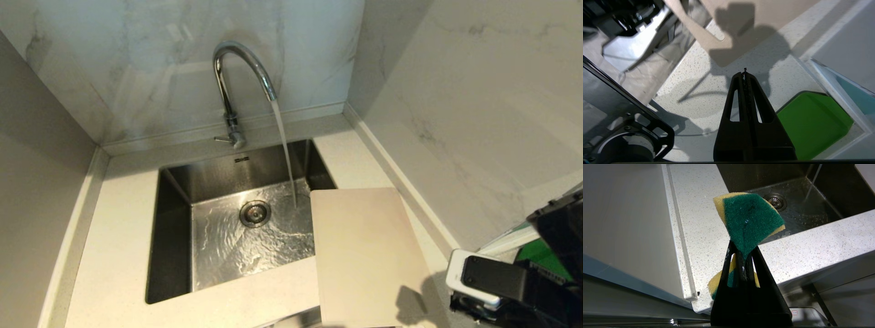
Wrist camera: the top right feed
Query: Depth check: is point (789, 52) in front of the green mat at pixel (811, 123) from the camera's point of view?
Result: yep
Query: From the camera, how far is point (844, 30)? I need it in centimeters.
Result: 25.2 cm
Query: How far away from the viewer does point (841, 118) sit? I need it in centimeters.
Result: 42.7 cm
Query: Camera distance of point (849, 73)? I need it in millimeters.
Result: 210 mm
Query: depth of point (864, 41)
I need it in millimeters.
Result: 219 mm
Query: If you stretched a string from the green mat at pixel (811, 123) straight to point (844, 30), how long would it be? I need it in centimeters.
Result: 30.4 cm
